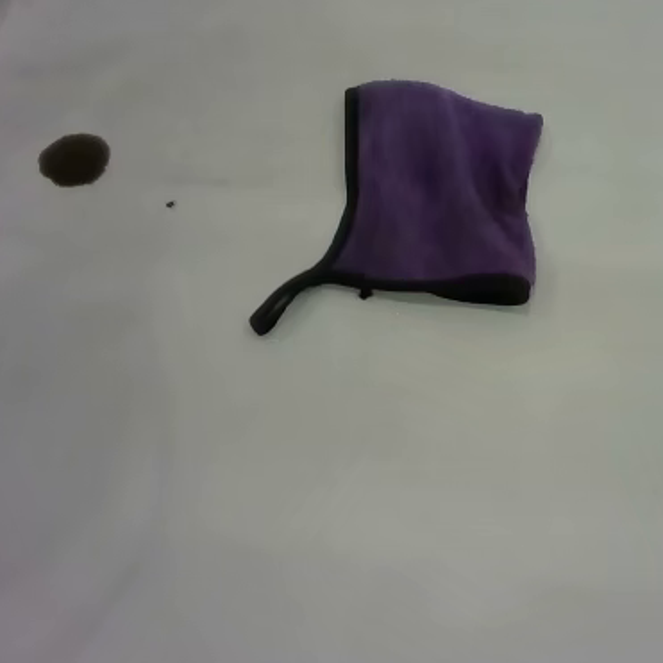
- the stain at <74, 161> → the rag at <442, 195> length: 19.9cm.
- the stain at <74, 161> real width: 3.7cm.
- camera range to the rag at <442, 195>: 56.9cm.
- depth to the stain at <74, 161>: 58.5cm.
